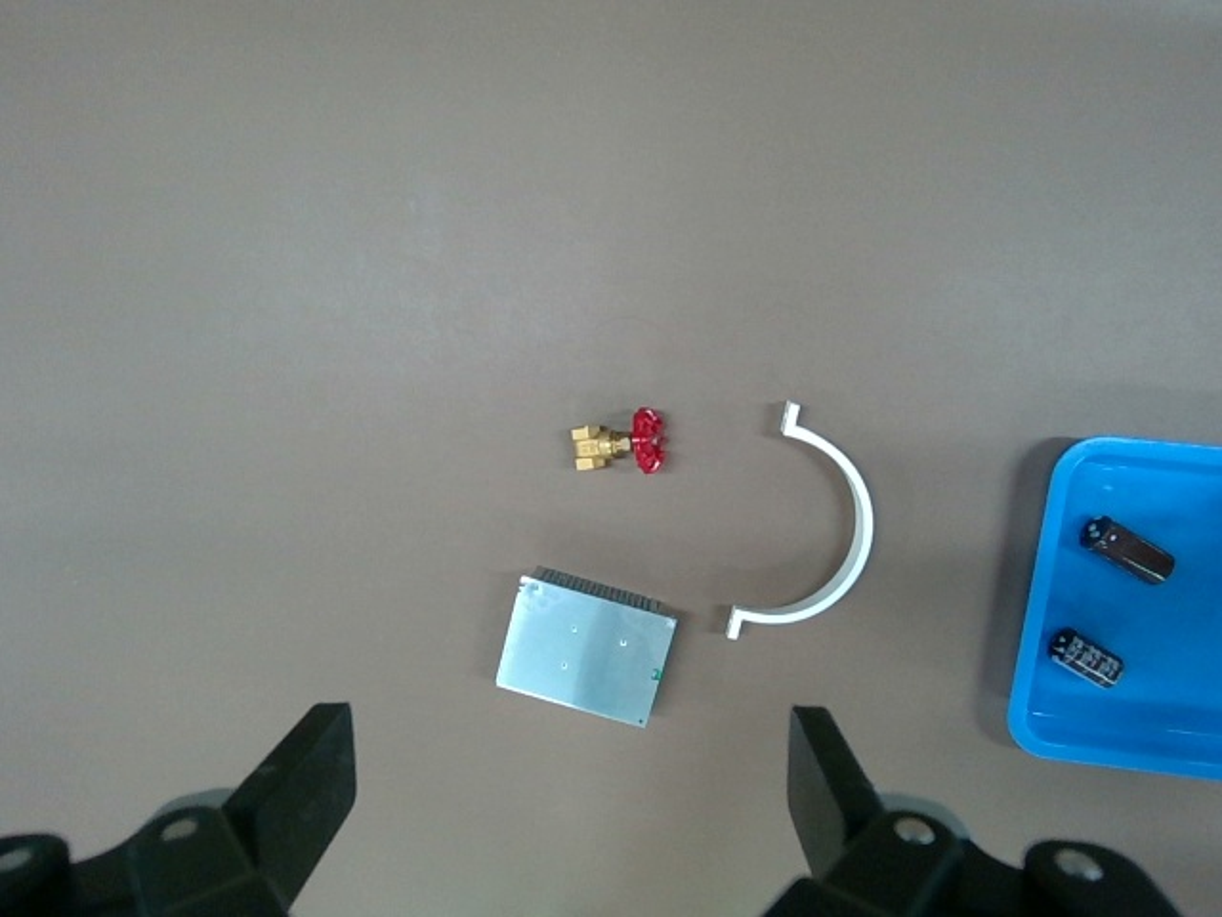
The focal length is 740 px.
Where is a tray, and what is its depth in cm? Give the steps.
Pixel: (1156, 721)
Opposite edges: (1113, 765), (1141, 440)
Span in pixels = √((1141 − 1113)² + (765 − 440)²) = 326 px
True span ≈ 26.2 cm
Distance from the camera = focal length × true span ÷ span in pixels = 740 × 26.2 ÷ 326 = 59.5 cm
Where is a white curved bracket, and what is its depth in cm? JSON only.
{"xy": [842, 581], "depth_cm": 59.5}
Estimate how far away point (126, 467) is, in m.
0.65
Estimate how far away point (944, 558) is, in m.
0.61
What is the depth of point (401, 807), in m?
0.67
